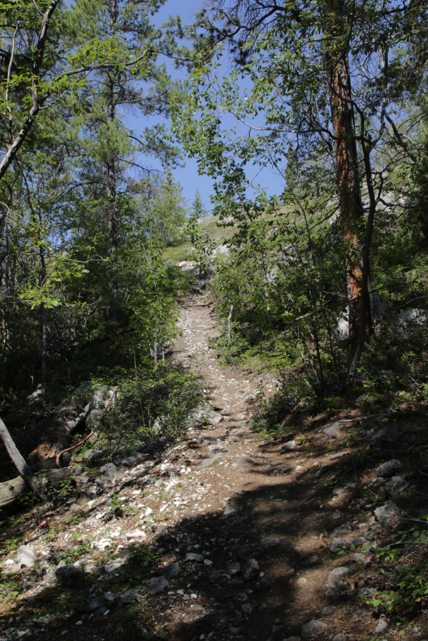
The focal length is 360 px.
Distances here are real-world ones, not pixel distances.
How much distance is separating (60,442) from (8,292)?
15.9 feet

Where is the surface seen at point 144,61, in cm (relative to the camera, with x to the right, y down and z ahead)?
(-109, -407, 565)

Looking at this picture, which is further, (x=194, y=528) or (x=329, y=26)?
(x=329, y=26)

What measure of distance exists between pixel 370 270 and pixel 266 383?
349cm

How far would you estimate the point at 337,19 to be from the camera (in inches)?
181

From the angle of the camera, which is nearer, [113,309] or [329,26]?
[329,26]

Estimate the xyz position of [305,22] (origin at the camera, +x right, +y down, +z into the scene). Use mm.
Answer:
(1223, -4009, 4832)

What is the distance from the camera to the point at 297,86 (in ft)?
17.4

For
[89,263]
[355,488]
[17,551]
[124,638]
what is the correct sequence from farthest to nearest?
[89,263] → [17,551] → [355,488] → [124,638]

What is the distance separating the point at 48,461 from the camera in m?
6.69

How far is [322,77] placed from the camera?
18.3 feet

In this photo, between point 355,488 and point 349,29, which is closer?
point 355,488

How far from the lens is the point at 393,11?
4.52 m

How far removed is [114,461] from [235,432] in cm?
219

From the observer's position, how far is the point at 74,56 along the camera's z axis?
482 cm

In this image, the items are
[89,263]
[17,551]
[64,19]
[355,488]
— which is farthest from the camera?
[89,263]

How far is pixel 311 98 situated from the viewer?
5.53 m

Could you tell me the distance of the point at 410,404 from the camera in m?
4.07

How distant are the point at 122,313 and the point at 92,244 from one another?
3.62 metres

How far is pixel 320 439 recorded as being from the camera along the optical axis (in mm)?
5012

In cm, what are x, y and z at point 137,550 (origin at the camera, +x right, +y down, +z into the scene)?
(-80, 241, 377)

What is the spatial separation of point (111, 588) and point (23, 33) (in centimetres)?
1096

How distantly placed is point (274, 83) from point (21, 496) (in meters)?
7.53
